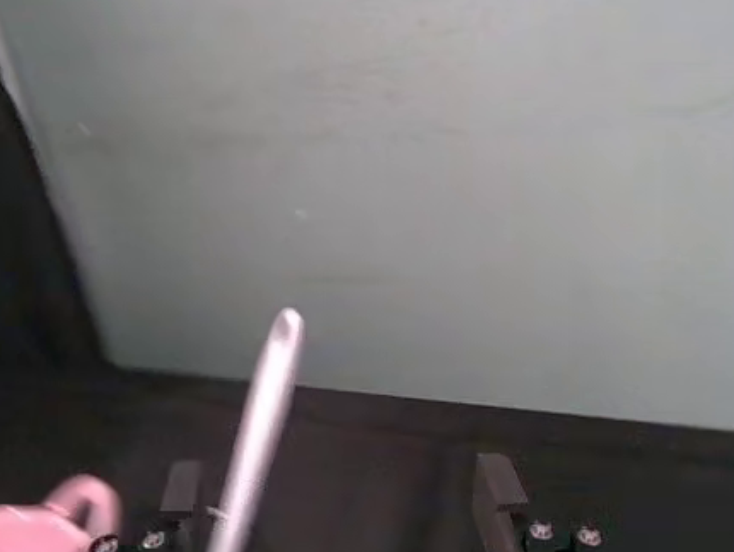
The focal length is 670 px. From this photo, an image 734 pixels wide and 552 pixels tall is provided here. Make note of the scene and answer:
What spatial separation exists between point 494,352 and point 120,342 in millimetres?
593

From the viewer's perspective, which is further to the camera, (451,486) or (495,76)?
(495,76)

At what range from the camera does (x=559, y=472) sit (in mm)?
430

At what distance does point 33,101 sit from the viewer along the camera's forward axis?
909 mm

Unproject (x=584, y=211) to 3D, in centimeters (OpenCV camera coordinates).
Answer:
(22.7, -6.9, 72.9)

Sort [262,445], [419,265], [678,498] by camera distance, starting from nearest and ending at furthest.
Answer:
1. [262,445]
2. [678,498]
3. [419,265]

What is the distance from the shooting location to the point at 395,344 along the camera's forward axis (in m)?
0.886

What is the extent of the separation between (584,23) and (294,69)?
0.310 meters

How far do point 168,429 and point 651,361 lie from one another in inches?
21.07

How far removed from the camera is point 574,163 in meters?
0.711

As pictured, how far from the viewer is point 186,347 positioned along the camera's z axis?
1.018 m

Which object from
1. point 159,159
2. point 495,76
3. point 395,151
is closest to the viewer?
point 495,76

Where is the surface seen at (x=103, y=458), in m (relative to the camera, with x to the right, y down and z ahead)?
(-0.202, 0.141, 0.506)

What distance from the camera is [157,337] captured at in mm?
1029

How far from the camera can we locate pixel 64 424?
55.1 centimetres

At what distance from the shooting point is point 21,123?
0.905 meters

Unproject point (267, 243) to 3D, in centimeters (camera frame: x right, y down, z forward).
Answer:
(-13.2, -4.3, 88.0)

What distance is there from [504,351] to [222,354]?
0.412 meters

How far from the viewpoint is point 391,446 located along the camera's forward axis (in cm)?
46.9

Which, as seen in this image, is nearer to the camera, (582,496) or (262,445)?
(262,445)

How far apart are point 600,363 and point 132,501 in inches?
21.62

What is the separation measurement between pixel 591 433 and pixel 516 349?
380mm

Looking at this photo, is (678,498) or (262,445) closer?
(262,445)
